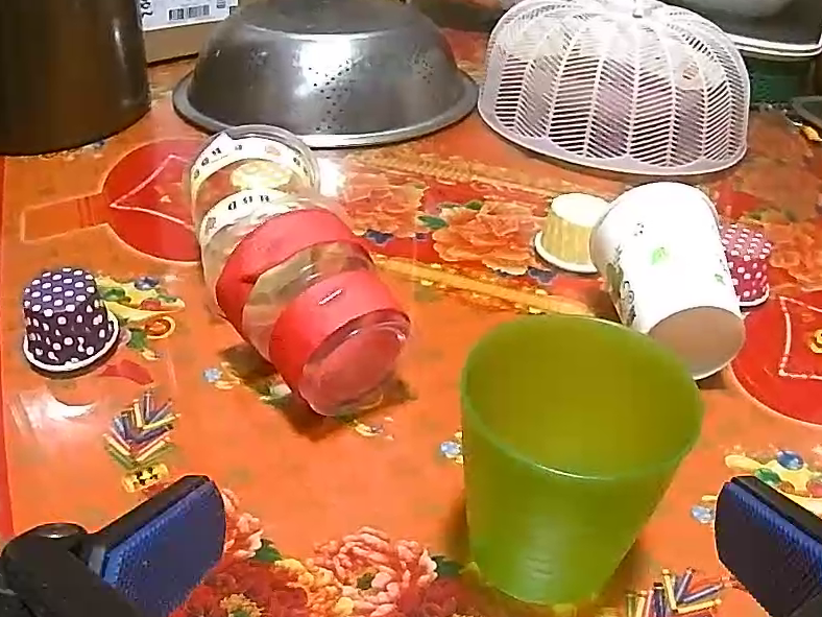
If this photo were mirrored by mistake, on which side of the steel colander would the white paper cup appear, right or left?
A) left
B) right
A
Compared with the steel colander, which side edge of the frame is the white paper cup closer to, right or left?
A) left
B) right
B
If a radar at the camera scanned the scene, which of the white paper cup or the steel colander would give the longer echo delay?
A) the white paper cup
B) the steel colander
B
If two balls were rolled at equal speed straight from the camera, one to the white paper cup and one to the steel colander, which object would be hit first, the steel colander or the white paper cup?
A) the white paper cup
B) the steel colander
A
